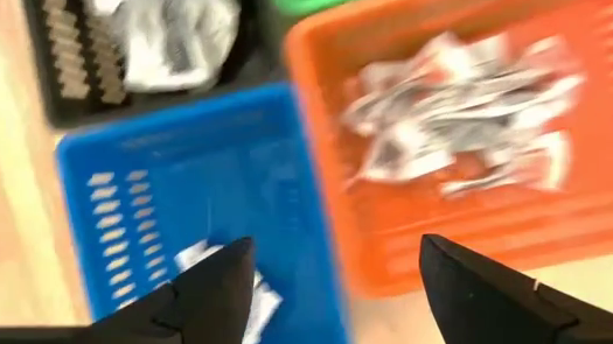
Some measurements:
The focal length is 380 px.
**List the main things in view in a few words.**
Orange, blue and black trays, crumpled clear packets, gripper fingers

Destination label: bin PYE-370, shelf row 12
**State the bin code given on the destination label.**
PYE-370

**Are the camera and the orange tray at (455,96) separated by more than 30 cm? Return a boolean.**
false

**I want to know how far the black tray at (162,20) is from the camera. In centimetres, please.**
Its depth is about 18.5 cm.

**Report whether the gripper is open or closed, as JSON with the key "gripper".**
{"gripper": "open"}

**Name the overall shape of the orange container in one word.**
Rectangular

